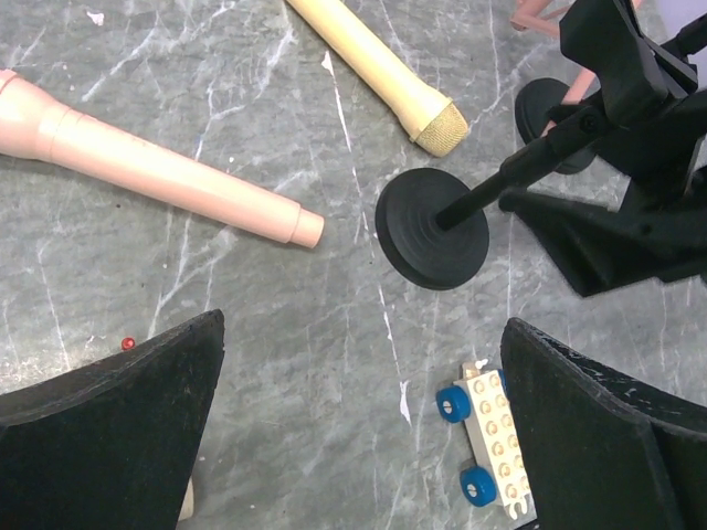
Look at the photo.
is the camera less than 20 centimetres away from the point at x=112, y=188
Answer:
no
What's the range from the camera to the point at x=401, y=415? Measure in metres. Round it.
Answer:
0.36 metres
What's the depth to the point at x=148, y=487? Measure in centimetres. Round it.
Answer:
10 centimetres
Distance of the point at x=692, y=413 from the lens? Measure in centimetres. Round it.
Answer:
7 centimetres
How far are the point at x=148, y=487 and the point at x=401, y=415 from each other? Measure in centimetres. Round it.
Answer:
28 centimetres
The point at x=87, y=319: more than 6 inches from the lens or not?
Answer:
yes
